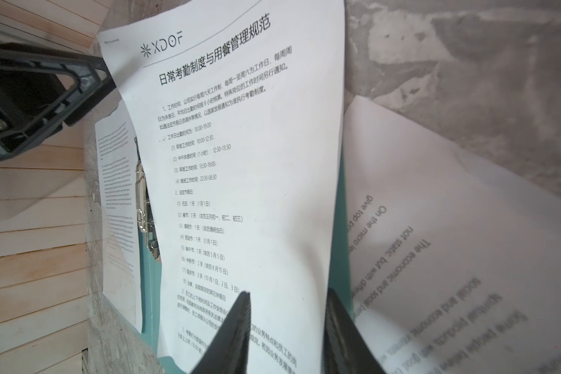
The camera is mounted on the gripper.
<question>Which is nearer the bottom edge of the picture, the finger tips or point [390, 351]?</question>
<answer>Point [390, 351] is nearer the bottom of the picture than the finger tips.</answer>
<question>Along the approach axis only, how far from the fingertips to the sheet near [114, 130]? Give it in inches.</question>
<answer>Approx. 11.2 inches.</answer>
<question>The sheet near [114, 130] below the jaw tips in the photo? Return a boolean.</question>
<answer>False.</answer>
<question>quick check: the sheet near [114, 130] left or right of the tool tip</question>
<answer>I'm going with left.</answer>
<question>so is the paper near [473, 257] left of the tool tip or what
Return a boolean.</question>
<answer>False</answer>
